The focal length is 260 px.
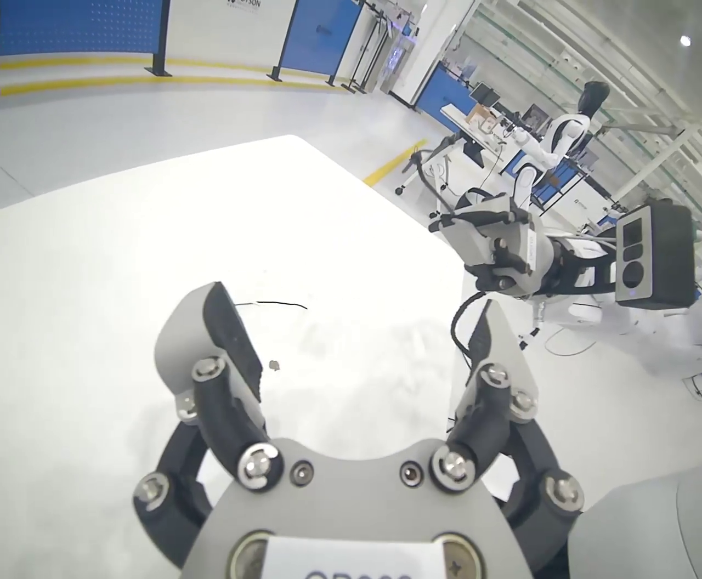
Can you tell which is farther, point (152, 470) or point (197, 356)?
point (152, 470)

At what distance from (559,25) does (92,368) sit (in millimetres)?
6435

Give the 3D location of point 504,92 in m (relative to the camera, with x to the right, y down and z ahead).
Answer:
(2.696, -3.612, 4.575)

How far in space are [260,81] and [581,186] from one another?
435.9 cm

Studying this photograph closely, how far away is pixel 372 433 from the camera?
31.1 cm

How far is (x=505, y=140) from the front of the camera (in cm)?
186.8

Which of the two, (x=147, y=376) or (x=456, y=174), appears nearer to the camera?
(x=147, y=376)

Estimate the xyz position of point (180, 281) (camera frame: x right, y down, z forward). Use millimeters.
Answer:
(-215, -10, 312)

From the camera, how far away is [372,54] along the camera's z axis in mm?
3863

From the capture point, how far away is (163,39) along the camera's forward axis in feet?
5.000

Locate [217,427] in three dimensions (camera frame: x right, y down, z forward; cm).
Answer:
(-3.6, 3.6, 6.5)

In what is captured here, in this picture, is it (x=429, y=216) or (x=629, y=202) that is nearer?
(x=429, y=216)

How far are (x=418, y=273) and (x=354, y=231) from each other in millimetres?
167

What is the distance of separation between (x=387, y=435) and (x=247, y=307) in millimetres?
238

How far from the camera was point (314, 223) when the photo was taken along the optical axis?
1.660 feet

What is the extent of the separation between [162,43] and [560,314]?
252.8cm

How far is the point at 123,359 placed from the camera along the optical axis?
0.239 m

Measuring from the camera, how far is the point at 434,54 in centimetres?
423.7

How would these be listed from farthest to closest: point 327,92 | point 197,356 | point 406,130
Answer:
point 406,130 > point 327,92 > point 197,356

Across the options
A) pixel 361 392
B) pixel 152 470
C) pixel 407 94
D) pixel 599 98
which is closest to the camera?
pixel 152 470

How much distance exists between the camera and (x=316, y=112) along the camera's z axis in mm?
2834

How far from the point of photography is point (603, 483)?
4.381ft

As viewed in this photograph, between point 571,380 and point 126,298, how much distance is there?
2477mm
